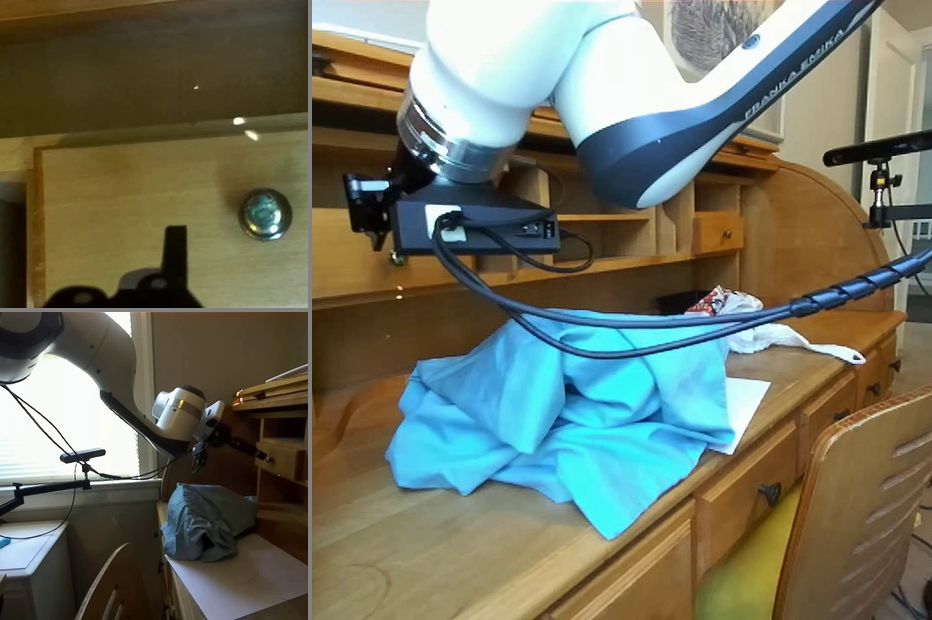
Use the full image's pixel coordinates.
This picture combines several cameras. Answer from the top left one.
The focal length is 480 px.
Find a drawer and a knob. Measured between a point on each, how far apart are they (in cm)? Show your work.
Drawer: at (163, 190), depth: about 21.3 cm
Knob: at (265, 215), depth: about 19.5 cm
Gap across the image: about 4.3 cm
Depth gap = 21.3 - 19.5 = 1.8 cm
Total distance = sqrt(gap across the image^2 + depth gap^2) = sqrt(4.3^2 + 1.8^2) = 4.7 cm
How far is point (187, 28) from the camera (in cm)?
40.1
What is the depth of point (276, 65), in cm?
38.6
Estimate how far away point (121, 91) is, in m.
0.40
